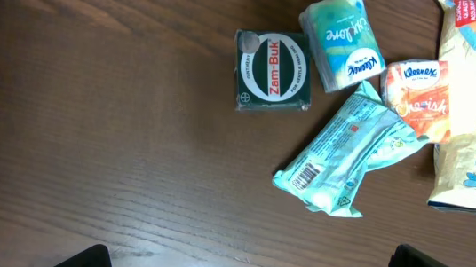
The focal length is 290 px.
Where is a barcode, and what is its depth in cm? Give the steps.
Position in the image: (309, 173)
Edges: (295, 187), (314, 167)
Size in pixels = √((314 - 295)² + (187 - 167)²) = 28 px
True size ≈ 2.3 cm
Distance from the camera = focal length · true size / size in pixels = 290 · 2.3 / 28 = 23.8 cm
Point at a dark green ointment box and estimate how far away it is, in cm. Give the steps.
Position in the image: (273, 52)
Edges: (273, 32), (273, 109)
Size in pixels = 109 - 32 = 77 px
True size ≈ 6.3 cm
Distance from the camera = focal length · true size / size in pixels = 290 · 6.3 / 77 = 23.7 cm
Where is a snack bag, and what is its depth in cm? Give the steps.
Position in the image: (416, 78)
Edges: (384, 102), (449, 101)
Size in pixels = √((449 - 384)² + (102 - 101)²) = 65 px
True size ≈ 5.4 cm
Distance from the camera = focal length · true size / size in pixels = 290 · 5.4 / 65 = 24.1 cm
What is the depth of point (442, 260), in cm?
29.3
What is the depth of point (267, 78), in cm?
23.7
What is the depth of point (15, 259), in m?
0.239
